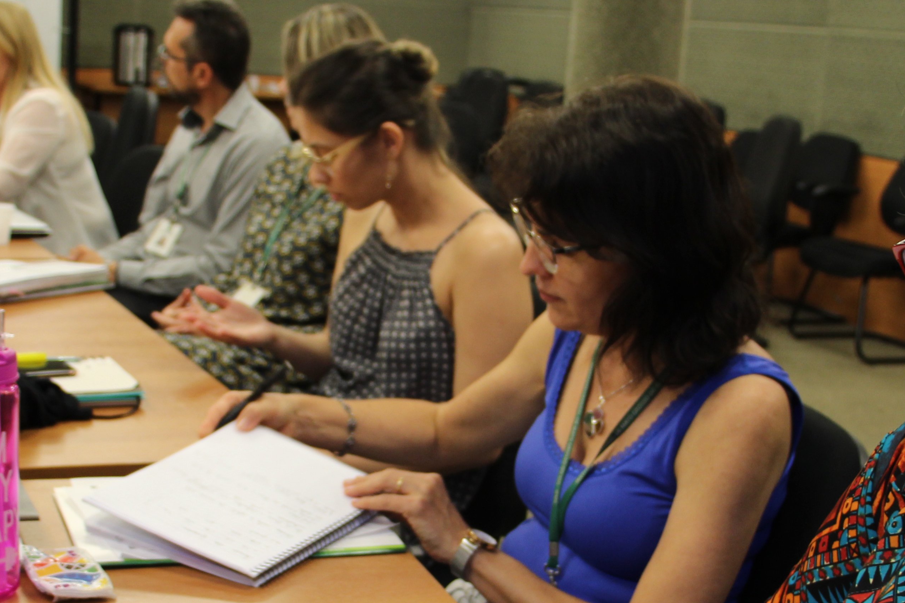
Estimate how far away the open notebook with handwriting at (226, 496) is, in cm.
168.4
